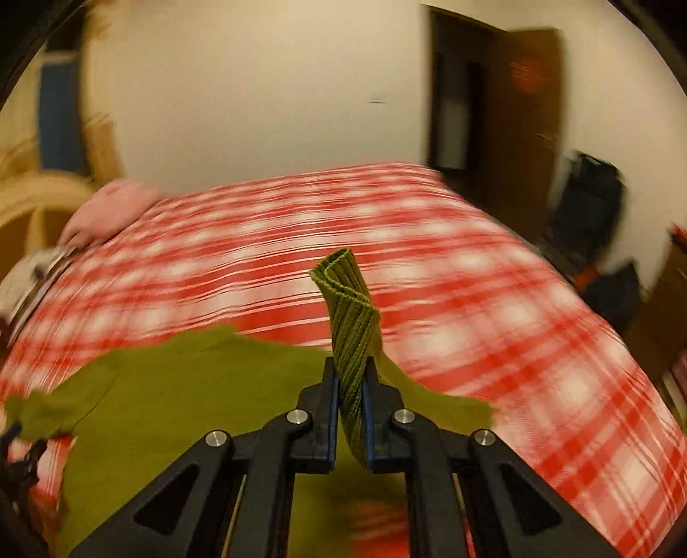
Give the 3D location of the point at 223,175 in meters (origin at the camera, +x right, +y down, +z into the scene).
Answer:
(-0.926, -0.893, 1.681)

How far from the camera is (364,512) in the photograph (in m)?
0.18

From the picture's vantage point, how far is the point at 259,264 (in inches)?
20.43

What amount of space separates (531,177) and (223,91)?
2.48m

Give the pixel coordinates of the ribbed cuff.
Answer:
[348, 309]

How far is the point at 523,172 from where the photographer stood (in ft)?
5.66

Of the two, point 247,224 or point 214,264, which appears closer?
point 214,264

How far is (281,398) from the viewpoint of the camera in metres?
0.28

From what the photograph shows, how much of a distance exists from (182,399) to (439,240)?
587 millimetres

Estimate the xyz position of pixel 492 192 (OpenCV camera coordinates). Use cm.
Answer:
(145.3, -101.0, 218.9)

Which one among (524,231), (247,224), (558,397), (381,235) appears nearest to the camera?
(558,397)

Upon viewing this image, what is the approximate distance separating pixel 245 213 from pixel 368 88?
5.248 ft

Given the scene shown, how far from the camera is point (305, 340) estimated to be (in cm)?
35.7

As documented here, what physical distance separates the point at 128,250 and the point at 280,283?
647mm

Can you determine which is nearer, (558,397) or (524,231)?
(558,397)

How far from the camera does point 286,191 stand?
3.066 feet

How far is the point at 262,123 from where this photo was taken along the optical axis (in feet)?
5.05

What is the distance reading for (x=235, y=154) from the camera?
1.62m
